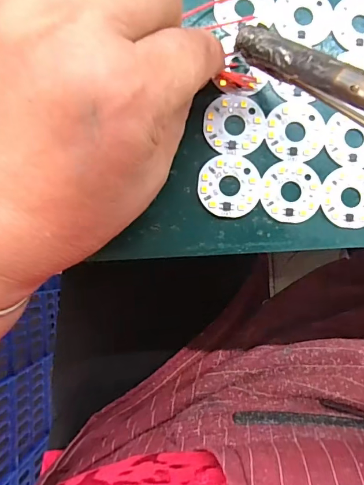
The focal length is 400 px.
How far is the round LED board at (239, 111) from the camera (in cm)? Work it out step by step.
Endpoints: (203, 124), (265, 124)
Actual span ≈ 3.1 cm
Span in the image = 265 − 203 = 62 px
Depth = focal length × actual span / span in the image = 400 × 3.1 / 62 = 20.0 cm
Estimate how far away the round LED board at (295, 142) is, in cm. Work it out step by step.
Endpoints: (295, 101), (295, 161)
Actual span ≈ 3.0 cm
Span in the image = 161 − 101 = 60 px
Depth = focal length × actual span / span in the image = 400 × 3.0 / 60 = 20.0 cm
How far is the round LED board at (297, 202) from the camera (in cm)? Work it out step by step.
Endpoints: (290, 161), (290, 223)
Actual span ≈ 3.1 cm
Span in the image = 223 − 161 = 62 px
Depth = focal length × actual span / span in the image = 400 × 3.1 / 62 = 20.0 cm
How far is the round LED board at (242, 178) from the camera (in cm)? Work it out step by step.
Endpoints: (197, 186), (261, 186)
Actual span ≈ 3.2 cm
Span in the image = 261 − 197 = 64 px
Depth = focal length × actual span / span in the image = 400 × 3.2 / 64 = 20.0 cm
